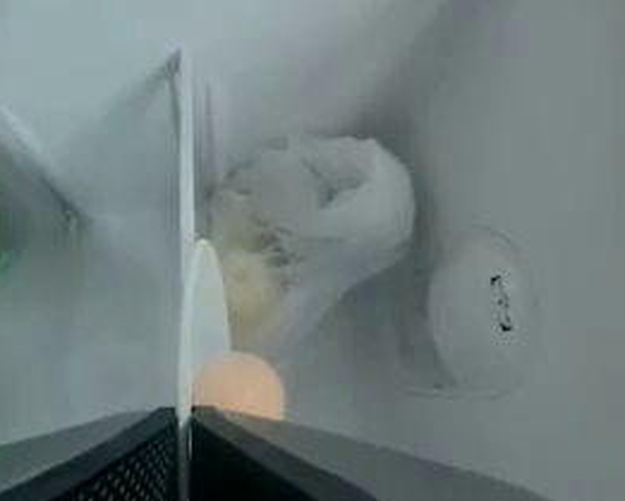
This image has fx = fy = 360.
Question: In the actual world, the white bag @ (319, 226) is how far from pixel (415, 305), in inches? Format: JSON
Answer: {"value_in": 4.8}

Question: Work out how far pixel (65, 370) is from the camera's viewpoint. In inches, please. Format: JSON
Answer: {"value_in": 15.1}

